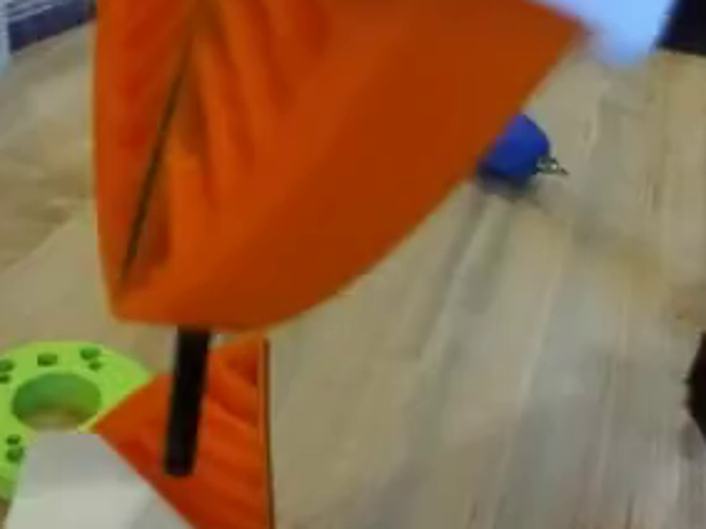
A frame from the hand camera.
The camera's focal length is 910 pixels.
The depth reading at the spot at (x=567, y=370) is 47.7 centimeters.
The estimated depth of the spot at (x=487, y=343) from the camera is 48.7 centimeters.
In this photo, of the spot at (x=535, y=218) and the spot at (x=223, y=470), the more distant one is the spot at (x=535, y=218).
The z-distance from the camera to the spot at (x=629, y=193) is 65.8 centimeters.
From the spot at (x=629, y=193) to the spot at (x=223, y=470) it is 54.8 centimeters.
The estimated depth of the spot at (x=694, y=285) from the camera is 56.4 centimeters.
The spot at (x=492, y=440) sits 42.3 centimeters from the camera.
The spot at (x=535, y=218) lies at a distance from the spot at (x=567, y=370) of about 16.0 centimeters.
